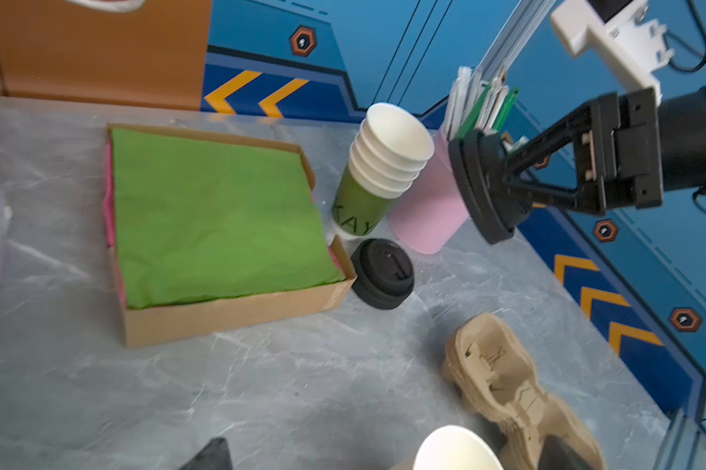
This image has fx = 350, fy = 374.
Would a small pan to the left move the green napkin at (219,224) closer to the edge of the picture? no
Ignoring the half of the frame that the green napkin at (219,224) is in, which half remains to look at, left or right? right
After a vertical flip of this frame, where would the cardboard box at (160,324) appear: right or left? left
